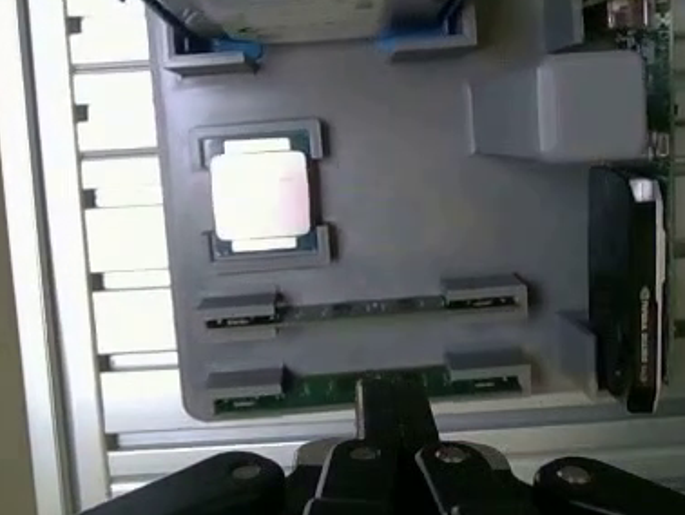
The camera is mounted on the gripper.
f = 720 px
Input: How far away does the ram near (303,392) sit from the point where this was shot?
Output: 0.327 metres
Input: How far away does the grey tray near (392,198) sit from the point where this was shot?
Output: 0.328 metres
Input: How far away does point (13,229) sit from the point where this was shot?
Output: 0.336 metres
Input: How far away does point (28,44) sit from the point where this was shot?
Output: 0.325 metres
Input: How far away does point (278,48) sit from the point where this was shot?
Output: 0.316 metres
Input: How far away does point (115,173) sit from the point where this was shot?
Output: 0.332 metres
